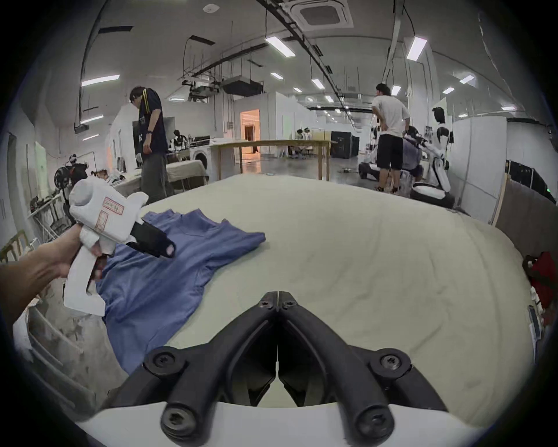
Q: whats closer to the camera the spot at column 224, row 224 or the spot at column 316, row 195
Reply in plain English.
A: Looking at the spot at column 224, row 224 and the spot at column 316, row 195, what sits nearer the lens is the spot at column 224, row 224.
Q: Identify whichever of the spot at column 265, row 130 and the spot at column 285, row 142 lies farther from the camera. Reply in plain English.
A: Comparing the spot at column 265, row 130 with the spot at column 285, row 142, the object at greater depth is the spot at column 265, row 130.
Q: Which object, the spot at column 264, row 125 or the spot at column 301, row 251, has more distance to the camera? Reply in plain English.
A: Checking the spot at column 264, row 125 against the spot at column 301, row 251, the farther from the camera turns out to be the spot at column 264, row 125.
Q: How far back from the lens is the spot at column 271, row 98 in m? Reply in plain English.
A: Along the camera's viewing axis, the spot at column 271, row 98 is 5.66 m out.
